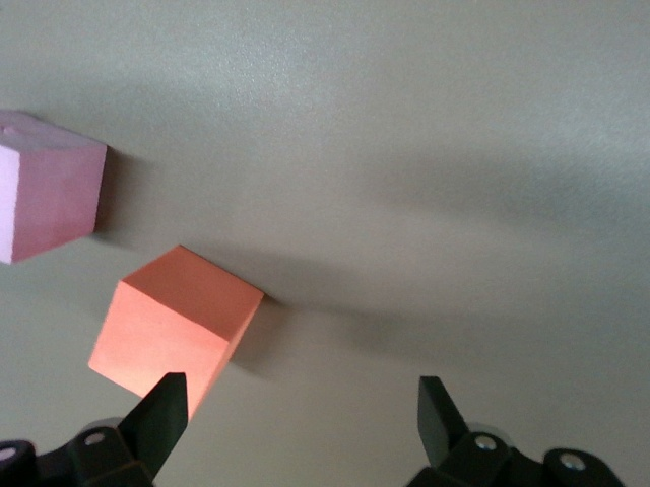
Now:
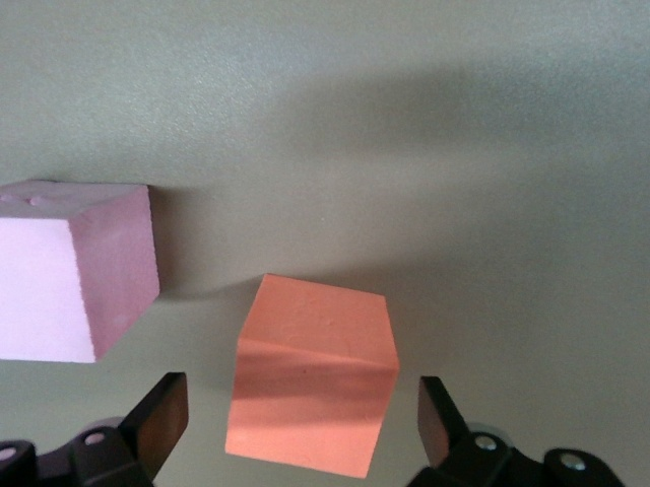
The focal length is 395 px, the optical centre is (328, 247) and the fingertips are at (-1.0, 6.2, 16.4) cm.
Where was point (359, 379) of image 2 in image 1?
[198, 342]
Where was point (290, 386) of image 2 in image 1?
[148, 330]
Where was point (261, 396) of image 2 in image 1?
[125, 331]
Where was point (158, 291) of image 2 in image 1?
[92, 230]
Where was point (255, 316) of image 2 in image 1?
[144, 270]
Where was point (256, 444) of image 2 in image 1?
[111, 368]
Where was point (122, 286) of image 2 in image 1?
[55, 215]
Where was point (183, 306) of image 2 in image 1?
[107, 248]
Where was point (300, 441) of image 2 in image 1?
[144, 376]
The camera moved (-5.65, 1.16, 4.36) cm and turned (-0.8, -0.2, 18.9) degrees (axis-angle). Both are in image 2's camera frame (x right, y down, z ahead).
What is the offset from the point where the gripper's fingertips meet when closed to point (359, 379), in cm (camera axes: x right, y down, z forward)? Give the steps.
Same point in image 1: (198, 342)
Lens distortion: small
Without the rotation = (198, 342) rotated by (0.8, 0.2, -18.9) degrees = (237, 373)
Disparity in x = 237 - 359 = -122 px
Pixels from centre = 237 - 328 = -91 px
Depth = (focal length * move right - pixels from centre * move ahead) / disparity = (395 * (-5.65) - (-91) * 4.36) / (-122) = (-2231.75 - (-396.76)) / (-122) = -1834.99 / (-122) = 15.0 cm
Right of the camera = (x - centre x) * depth / focal length = (359 - 328) * 15.0 / 395 = 1.2 cm
Down from the camera = (y - centre y) * depth / focal length = (379 - 247) * 15.0 / 395 = 5.0 cm
From the fingertips = (right, down, depth) - fingertips = (1.2, 5.0, 15.0) - (-1.0, 6.2, 16.4) = (2.2, -1.2, -1.4) cm
Would closing now pinch that exact spot? maybe
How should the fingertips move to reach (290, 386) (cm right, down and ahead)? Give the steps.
Same point in image 1: (148, 330)
Lens distortion: small
Without the rotation = (148, 330) rotated by (0.8, 0.2, -18.9) degrees = (186, 377)
Disparity in x = 186 - 290 = -104 px
Pixels from centre = 186 - 328 = -142 px
Depth = (focal length * move right - pixels from centre * move ahead) / disparity = (395 * (-5.65) - (-142) * 4.36) / (-104) = (-2231.75 - (-619.12)) / (-104) = -1612.63 / (-104) = 15.5 cm
Right of the camera = (x - centre x) * depth / focal length = (290 - 328) * 15.5 / 395 = -1.5 cm
Down from the camera = (y - centre y) * depth / focal length = (386 - 247) * 15.5 / 395 = 5.5 cm
From the fingertips = (right, down, depth) - fingertips = (-1.5, 5.5, 15.5) - (-1.0, 6.2, 16.4) = (-0.5, -0.7, -0.9) cm
Would closing now pinch that exact spot? yes
